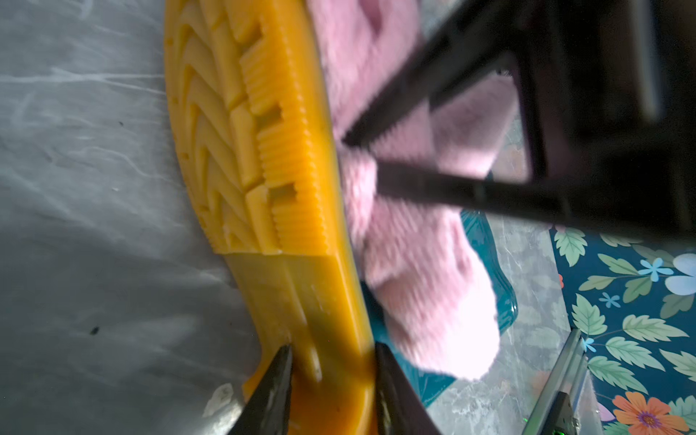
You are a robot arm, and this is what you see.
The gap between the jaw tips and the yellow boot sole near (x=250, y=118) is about 8 cm.
